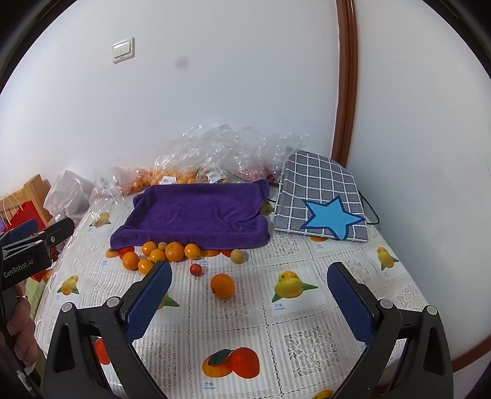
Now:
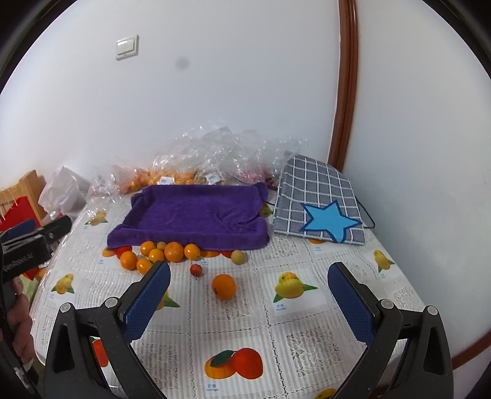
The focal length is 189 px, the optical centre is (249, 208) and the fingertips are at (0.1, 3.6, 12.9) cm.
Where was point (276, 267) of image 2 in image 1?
[276, 266]
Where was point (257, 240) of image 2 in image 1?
[256, 238]
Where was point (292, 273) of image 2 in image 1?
[292, 272]
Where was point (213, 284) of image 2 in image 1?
[211, 284]
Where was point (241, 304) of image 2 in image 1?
[239, 303]
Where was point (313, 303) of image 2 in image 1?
[312, 303]
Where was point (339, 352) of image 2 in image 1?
[337, 353]
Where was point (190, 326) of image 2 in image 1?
[189, 325]
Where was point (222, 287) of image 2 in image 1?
[220, 287]
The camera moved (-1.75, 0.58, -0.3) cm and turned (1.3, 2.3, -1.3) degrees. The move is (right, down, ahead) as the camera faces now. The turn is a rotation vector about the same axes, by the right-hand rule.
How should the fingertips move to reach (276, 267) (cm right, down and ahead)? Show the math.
Same point in image 1: (276, 266)
Lens distortion: small
With the camera's turn undone = (276, 266) rotated by (-1.3, -2.3, 1.3) degrees = (267, 271)
Disparity in x = 267 - 276 = -9 px, too small to triangulate
Depth by eye ~ 35.7 cm
Right of the camera ~ 5.3 cm
Down from the camera ~ 11.6 cm
Offset = (right, down, depth) - fingertips = (5.3, 11.6, 35.7) - (0.1, 3.6, 12.9) = (5.2, 8.0, 22.8) cm
Between the fingers? no
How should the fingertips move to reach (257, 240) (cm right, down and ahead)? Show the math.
Same point in image 1: (256, 238)
Lens distortion: small
With the camera's turn undone = (256, 238) rotated by (-1.3, -2.3, 1.3) degrees = (248, 242)
Disparity in x = 248 - 257 = -9 px, too small to triangulate
Depth by eye ~ 38.3 cm
Right of the camera = (x - centre x) * depth / focal length = (257 - 249) * 38.3 / 189 = 1.6 cm
Down from the camera = (y - centre y) * depth / focal length = (240 - 208) * 38.3 / 189 = 6.5 cm
Offset = (right, down, depth) - fingertips = (1.6, 6.5, 38.3) - (0.1, 3.6, 12.9) = (1.5, 2.9, 25.4) cm
Between the fingers? no
